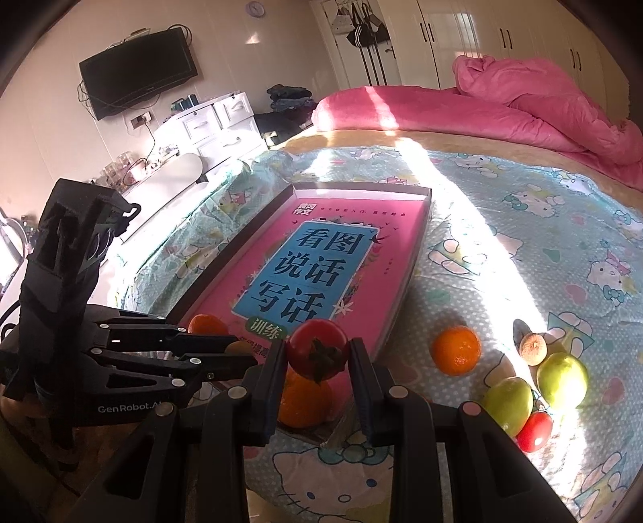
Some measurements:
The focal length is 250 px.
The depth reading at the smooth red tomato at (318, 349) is 4.2 inches.
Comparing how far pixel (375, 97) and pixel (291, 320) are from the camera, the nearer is pixel (291, 320).
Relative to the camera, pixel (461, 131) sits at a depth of 20.4 inches.
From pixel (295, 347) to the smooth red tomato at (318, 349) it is 0.4 inches.
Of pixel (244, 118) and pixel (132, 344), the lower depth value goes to pixel (132, 344).
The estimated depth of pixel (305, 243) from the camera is 12.2 inches.
